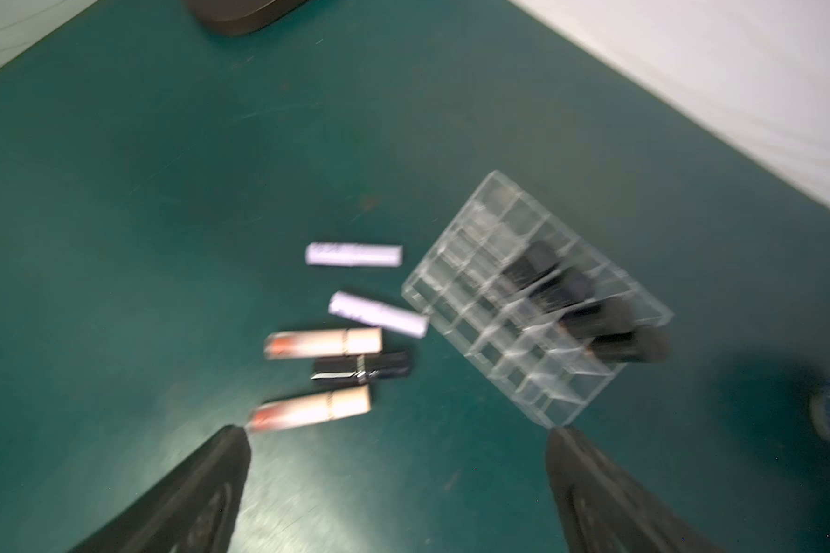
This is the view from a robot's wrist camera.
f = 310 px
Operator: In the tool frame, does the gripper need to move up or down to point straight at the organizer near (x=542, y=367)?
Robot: You'd move down.
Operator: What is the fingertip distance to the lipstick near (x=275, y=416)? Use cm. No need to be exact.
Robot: Close to 19 cm.
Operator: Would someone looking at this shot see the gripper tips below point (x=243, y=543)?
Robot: No.
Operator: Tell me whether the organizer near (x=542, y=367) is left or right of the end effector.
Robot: From what I can see, right.
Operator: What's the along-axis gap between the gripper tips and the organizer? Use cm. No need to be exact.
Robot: 14 cm forward.
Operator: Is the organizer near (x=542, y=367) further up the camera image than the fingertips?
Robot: Yes.
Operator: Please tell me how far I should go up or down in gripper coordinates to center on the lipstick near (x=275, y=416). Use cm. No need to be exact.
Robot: The gripper should go 12 cm down.
